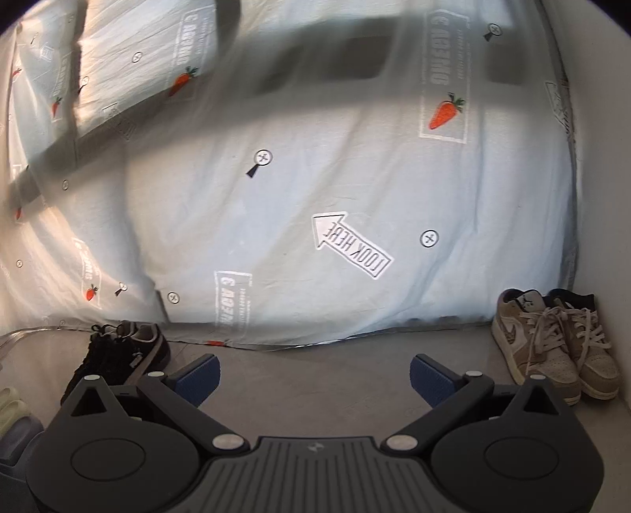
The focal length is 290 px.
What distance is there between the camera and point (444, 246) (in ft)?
1.457

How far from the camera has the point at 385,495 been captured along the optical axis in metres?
0.042

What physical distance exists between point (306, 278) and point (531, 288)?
43.4 cm

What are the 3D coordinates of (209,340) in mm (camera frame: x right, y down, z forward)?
(-222, 112, 597)

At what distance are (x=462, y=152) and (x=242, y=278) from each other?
1.489ft

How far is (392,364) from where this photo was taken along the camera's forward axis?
461 millimetres

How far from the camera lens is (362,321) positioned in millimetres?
516

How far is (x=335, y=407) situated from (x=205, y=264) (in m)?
0.373

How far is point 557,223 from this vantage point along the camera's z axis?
15.38 inches

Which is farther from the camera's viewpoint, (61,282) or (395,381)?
(61,282)

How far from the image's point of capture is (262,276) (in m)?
0.555

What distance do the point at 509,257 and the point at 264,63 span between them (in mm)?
538

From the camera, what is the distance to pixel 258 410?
403 millimetres

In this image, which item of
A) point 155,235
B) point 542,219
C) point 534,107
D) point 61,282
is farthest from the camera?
point 61,282

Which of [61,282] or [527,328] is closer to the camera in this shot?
[527,328]

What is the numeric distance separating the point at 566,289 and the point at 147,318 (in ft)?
3.148

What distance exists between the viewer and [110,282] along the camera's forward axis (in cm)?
66.2

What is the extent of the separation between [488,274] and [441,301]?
0.102 metres

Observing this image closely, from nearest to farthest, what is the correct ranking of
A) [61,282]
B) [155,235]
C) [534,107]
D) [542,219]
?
[534,107], [542,219], [155,235], [61,282]

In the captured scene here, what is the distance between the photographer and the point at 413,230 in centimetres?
43.6

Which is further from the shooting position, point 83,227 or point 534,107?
point 83,227

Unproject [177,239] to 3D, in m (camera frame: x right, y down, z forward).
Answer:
(-0.276, -0.097, 0.551)

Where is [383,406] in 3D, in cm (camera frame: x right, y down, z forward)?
(9.7, 16.5, 38.0)
